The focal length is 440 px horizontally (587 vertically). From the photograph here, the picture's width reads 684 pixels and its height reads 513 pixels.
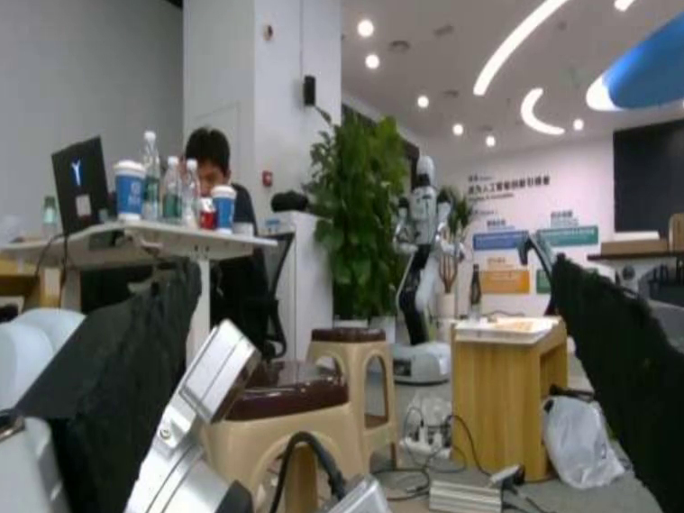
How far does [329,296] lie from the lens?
9.886ft

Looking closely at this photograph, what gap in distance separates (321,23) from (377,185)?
49.40 inches

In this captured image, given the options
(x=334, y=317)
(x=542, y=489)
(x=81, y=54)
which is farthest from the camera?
(x=81, y=54)

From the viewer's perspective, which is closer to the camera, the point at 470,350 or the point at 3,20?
the point at 470,350

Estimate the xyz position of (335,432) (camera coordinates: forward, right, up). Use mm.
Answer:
(797, -11, -242)

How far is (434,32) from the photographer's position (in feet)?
15.159

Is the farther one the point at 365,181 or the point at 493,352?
the point at 365,181

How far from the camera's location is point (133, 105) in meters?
4.501

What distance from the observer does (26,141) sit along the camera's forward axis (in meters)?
3.767

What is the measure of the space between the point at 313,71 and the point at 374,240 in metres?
1.205

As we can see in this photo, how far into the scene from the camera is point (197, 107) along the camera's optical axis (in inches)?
135.25

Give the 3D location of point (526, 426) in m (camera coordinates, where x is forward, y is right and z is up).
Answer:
(1.692, 0.726, -0.501)

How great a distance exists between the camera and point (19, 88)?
12.312 feet

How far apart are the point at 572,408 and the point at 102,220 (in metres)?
1.874

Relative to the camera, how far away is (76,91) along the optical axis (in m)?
4.095

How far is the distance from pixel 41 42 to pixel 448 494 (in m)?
4.362

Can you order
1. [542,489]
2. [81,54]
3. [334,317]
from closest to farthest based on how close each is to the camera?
[542,489] → [334,317] → [81,54]

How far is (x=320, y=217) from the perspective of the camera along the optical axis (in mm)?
3110

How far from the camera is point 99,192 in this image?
1.513 meters

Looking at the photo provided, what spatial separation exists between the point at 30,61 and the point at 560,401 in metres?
4.478

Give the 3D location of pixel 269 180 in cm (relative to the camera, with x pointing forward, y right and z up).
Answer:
(308.2, -50.6, 39.6)

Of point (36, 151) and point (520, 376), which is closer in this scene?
point (520, 376)

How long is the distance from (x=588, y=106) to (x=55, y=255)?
243.84 inches
